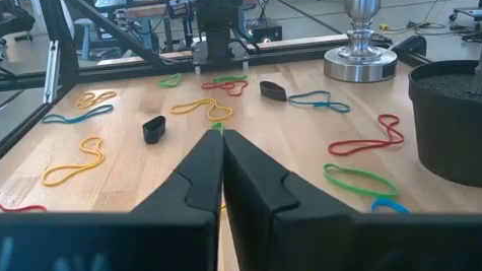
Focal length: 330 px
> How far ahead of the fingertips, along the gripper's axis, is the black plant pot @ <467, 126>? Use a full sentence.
Measured along the approach axis, the fingertips are short of the black plant pot @ <467, 126> by 6.8 in.
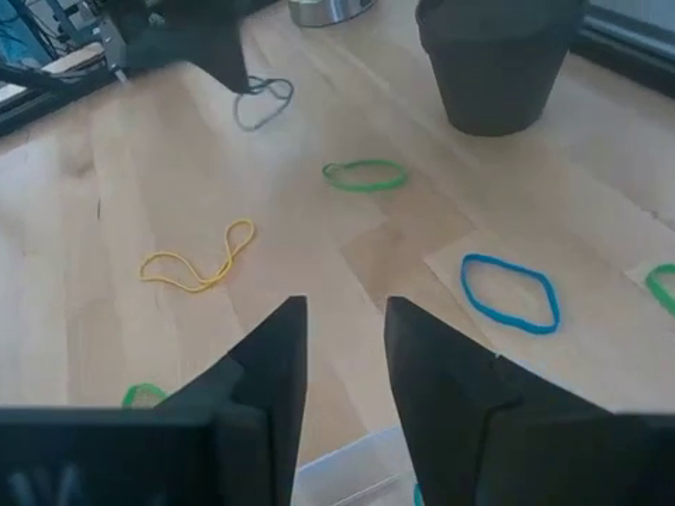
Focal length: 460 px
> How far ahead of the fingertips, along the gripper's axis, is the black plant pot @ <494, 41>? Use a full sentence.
Measured along the approach axis, the fingertips are short of the black plant pot @ <494, 41> by 9.6 in.
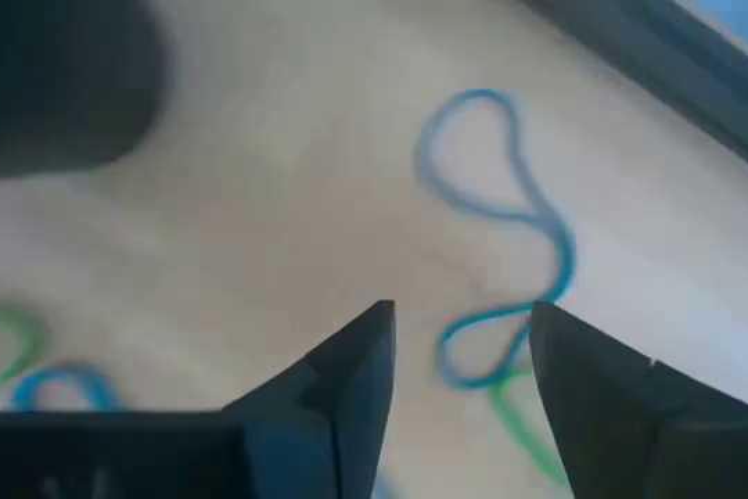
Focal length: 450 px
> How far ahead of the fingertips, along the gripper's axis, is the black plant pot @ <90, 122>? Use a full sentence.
Measured along the approach axis, the fingertips are short of the black plant pot @ <90, 122> by 1.9 in.
